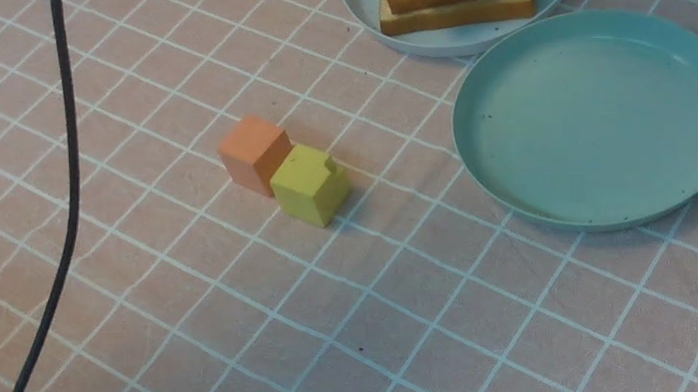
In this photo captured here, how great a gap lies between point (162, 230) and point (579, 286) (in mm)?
291

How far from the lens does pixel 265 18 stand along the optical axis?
770 mm

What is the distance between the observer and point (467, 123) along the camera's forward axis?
63.2 centimetres

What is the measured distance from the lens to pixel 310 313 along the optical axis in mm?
574

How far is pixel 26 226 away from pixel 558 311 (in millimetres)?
386

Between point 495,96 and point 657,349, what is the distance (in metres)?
0.229

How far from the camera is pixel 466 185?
0.613 meters

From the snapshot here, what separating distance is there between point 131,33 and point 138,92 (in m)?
0.075

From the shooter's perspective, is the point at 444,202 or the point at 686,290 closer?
the point at 686,290

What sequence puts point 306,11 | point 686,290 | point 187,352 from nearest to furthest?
point 686,290 → point 187,352 → point 306,11

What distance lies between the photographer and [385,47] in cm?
71.7

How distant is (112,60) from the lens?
30.55 inches

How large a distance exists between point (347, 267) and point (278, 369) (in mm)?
81

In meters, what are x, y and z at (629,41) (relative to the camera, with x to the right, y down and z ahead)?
(0.205, -0.113, 0.658)

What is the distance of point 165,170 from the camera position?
0.684m

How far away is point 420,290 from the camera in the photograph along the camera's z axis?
1.859ft

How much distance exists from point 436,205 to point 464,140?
2.02 inches

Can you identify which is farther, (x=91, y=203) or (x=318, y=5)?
(x=318, y=5)

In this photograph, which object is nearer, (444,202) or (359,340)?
(359,340)

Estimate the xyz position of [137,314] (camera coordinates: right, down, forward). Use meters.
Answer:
(-0.138, 0.078, 0.604)

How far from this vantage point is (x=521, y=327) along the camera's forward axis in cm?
53.4

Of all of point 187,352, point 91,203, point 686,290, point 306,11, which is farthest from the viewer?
point 306,11

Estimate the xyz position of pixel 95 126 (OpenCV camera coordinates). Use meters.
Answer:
(-0.195, -0.053, 0.729)
